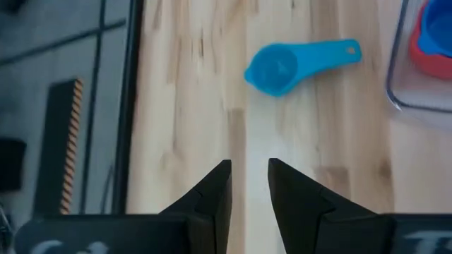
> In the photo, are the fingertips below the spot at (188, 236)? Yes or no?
No.
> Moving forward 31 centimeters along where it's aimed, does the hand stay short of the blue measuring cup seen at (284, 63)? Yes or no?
No.
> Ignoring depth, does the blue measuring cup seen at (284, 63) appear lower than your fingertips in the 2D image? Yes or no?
No.
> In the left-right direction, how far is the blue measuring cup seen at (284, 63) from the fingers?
It comes to 6.5 centimeters right.
